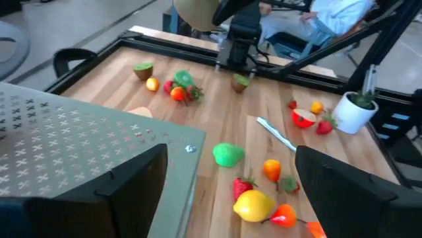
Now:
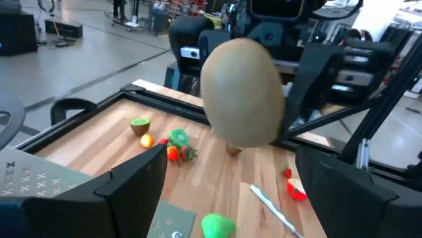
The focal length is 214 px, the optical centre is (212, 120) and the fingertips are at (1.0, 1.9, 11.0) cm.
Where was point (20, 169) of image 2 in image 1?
[39, 105]
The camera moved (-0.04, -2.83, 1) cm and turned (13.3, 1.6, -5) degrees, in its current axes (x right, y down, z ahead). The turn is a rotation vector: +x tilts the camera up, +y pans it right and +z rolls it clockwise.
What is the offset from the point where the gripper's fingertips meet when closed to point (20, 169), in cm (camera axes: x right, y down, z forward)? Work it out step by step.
In image 1: (39, 105)
Lens distortion: small
Without the rotation = (39, 105) rotated by (-13.3, -1.6, 5) degrees = (28, 139)
Shift in y = 139 - 169 = -30 px
Pixels from centre = 139 - 120 = 19 px
Depth = (focal length * move down - pixels from centre * move ahead) / shift = (214 * (-2.83) - 19 * 1) / (-30) = (-605.62 - 19) / (-30) = -624.62 / (-30) = 20.8 cm
Right of the camera ~ -19.0 cm
Down from the camera ~ 4.8 cm
From the fingertips = (right, down, depth) - fingertips = (-19.0, 4.8, 20.8) - (1.0, 1.9, 11.0) = (-20.0, 2.9, 9.8) cm
Between the fingers? no
